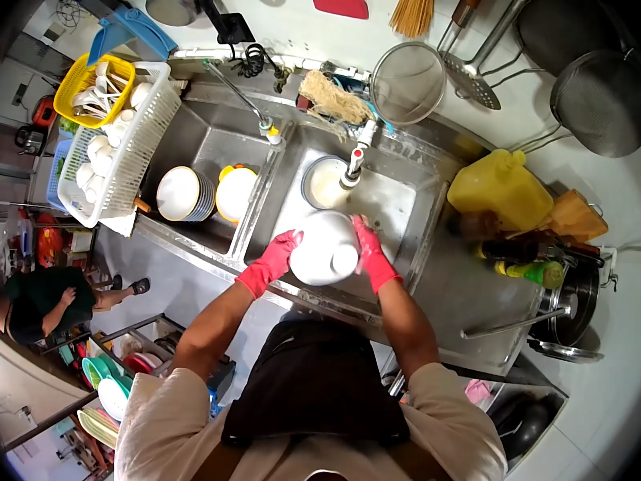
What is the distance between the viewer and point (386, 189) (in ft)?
2.934

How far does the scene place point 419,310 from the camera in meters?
0.468

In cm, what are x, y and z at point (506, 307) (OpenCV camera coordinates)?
(62.8, 22.3, 63.4)

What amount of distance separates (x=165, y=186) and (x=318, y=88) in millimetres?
670

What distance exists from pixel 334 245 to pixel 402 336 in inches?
9.74

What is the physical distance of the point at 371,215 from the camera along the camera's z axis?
0.890 meters

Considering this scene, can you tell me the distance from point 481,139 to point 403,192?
394 mm

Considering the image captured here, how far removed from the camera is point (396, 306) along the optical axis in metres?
0.484

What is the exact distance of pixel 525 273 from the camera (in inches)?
18.19

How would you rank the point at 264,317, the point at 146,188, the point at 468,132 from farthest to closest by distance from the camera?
1. the point at 264,317
2. the point at 146,188
3. the point at 468,132

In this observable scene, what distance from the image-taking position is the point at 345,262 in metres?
0.569

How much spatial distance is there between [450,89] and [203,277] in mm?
1653

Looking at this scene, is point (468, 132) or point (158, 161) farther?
point (158, 161)

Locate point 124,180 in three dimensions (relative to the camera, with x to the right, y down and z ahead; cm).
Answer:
(-61.7, -19.3, 58.0)

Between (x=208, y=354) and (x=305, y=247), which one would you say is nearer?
(x=208, y=354)

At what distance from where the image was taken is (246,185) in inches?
33.52

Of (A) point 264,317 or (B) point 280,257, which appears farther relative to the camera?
(A) point 264,317

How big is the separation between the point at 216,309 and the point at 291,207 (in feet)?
1.778

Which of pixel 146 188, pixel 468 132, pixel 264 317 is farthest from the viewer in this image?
pixel 264 317

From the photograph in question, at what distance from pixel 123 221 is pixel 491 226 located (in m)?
1.183

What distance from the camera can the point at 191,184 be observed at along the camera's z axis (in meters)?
0.757

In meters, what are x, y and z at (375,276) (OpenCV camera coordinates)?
(0.133, 0.086, 0.580)

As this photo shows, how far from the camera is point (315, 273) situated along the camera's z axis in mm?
589
